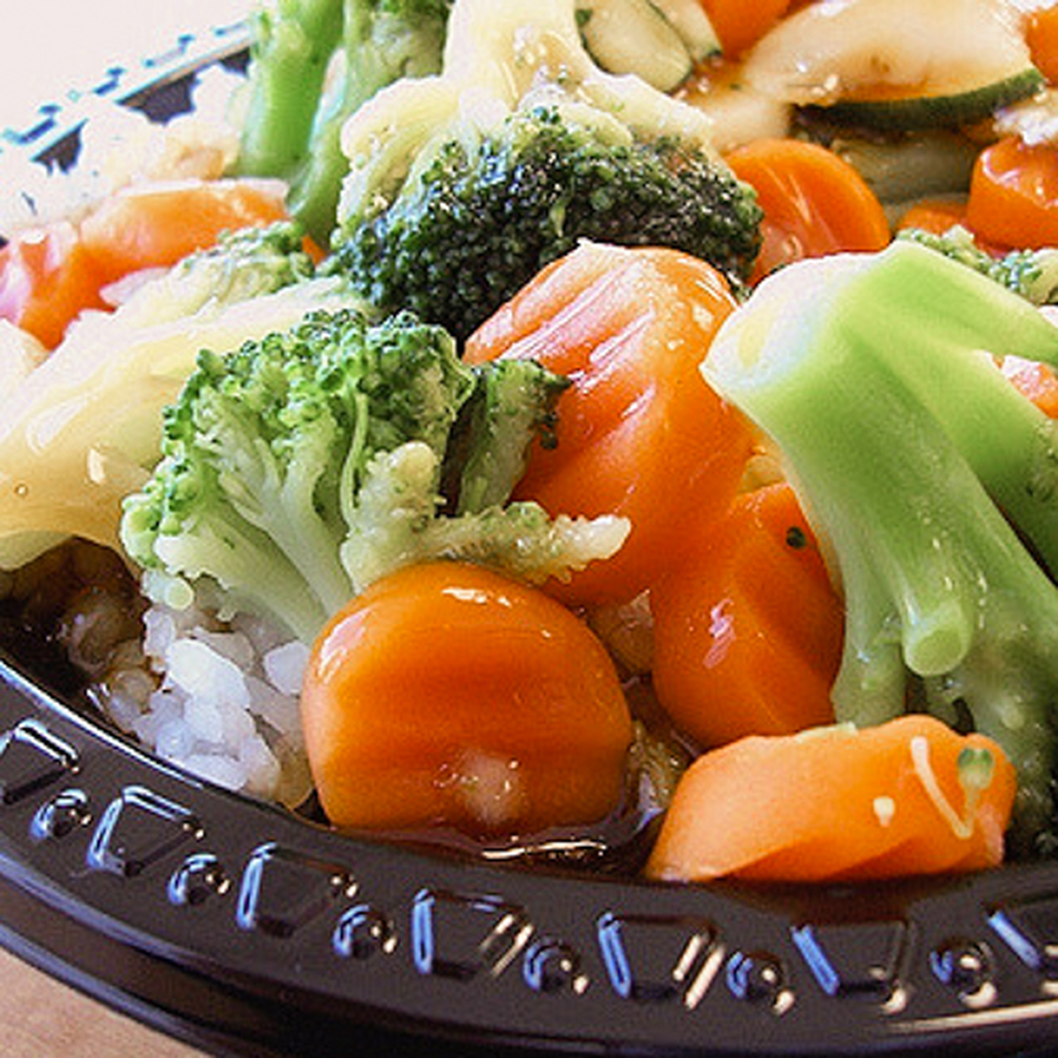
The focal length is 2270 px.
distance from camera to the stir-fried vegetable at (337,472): 0.224 m
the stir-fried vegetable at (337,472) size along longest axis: 0.048 m
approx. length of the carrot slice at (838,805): 0.032 m
